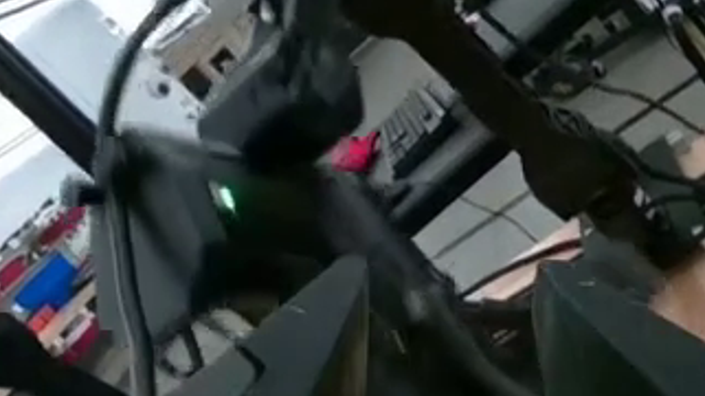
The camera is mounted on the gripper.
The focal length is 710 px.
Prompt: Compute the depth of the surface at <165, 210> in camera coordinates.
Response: 251 mm.

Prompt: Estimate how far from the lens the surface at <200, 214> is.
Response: 244 mm.

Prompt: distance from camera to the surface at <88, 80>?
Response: 4317 mm.

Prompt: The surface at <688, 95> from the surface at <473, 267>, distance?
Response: 1066 mm.

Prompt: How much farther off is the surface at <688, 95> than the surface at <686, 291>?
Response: 2047 mm.

